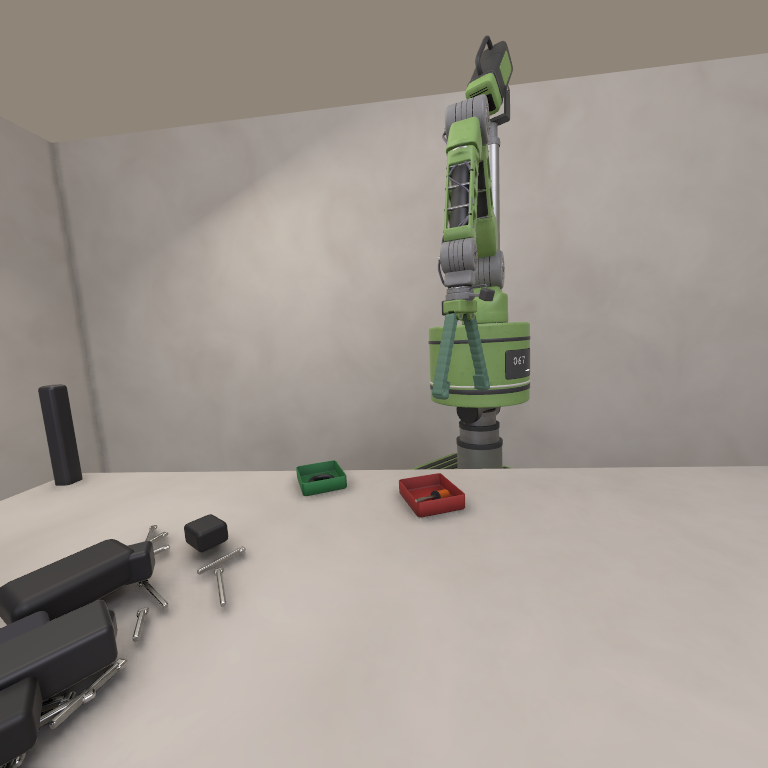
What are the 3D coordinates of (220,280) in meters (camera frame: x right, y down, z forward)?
(-0.949, -0.601, 2.059)

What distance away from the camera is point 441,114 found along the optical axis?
181.9 cm

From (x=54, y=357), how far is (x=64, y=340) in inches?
4.74

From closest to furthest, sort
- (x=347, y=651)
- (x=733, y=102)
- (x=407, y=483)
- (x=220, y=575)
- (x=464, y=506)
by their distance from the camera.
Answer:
1. (x=347, y=651)
2. (x=220, y=575)
3. (x=464, y=506)
4. (x=407, y=483)
5. (x=733, y=102)

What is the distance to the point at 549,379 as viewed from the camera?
6.374ft

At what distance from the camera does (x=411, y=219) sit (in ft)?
6.25

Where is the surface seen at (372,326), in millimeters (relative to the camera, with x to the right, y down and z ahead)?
(-65, -325, 2004)

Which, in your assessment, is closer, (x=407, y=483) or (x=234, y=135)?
(x=407, y=483)

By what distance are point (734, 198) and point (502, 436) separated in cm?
161.7

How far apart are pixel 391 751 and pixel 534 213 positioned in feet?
6.86

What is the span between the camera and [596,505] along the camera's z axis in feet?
2.43

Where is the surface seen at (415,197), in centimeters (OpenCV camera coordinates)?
(16.8, -99.2, 188.6)

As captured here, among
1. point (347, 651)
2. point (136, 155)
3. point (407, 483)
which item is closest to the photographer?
point (347, 651)

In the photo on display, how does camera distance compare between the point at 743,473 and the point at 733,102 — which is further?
the point at 733,102

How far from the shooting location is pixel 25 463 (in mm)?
1856

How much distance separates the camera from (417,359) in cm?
200.3

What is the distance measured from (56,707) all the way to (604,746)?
1.743 ft

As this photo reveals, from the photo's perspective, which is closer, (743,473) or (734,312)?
(743,473)

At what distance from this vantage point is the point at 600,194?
1793mm

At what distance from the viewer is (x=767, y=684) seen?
362 millimetres

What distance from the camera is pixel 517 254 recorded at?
187.2 cm

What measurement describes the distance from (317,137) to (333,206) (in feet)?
1.18

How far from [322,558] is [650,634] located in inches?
18.26
